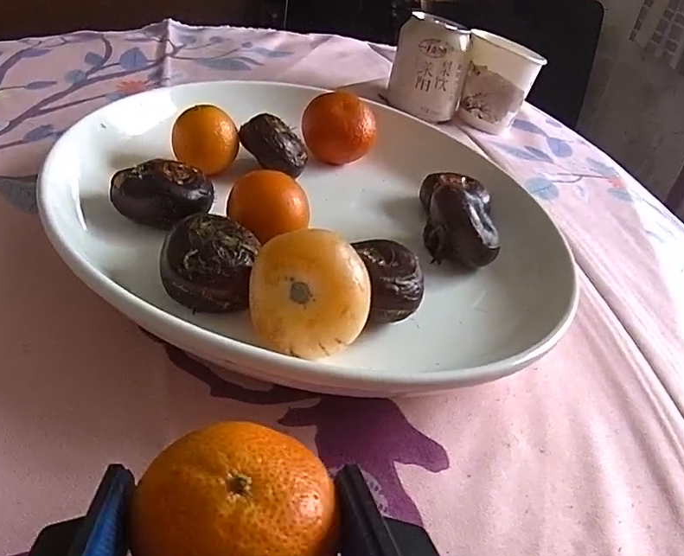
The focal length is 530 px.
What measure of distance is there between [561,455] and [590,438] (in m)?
0.022

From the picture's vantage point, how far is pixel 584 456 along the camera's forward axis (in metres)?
0.200

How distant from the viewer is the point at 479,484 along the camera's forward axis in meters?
0.176

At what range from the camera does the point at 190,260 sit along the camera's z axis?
182 millimetres

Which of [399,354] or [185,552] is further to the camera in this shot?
[399,354]

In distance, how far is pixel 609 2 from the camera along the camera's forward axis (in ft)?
4.335

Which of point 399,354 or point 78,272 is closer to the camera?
point 78,272

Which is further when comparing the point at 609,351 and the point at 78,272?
the point at 609,351

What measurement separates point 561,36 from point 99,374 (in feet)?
5.033

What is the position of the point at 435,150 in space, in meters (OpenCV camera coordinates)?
(0.062, -0.083, 0.336)

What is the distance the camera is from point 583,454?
20.1 centimetres

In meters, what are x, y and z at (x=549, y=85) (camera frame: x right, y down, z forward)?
(0.618, -0.562, 1.395)

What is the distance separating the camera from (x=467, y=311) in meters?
0.238

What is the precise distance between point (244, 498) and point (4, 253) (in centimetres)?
17.7

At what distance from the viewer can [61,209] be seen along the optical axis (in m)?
0.187

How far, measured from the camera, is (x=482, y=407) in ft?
0.674

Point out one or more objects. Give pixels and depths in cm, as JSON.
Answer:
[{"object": "plate", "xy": [490, 333], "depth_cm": 22.6}, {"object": "mandarin", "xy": [233, 523], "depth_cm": 8.8}]

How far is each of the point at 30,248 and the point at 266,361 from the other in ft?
0.446
